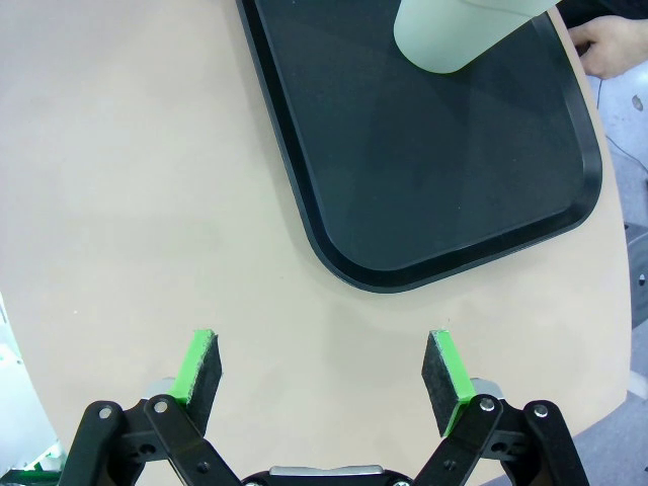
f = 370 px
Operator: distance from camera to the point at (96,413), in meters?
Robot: 0.081 m
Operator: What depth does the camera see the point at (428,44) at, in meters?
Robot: 0.212 m
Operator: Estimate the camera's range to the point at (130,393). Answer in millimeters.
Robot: 270 mm
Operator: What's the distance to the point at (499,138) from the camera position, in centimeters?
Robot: 25.9 cm
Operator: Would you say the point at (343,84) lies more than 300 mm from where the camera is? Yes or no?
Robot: no
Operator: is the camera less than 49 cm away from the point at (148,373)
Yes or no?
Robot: yes
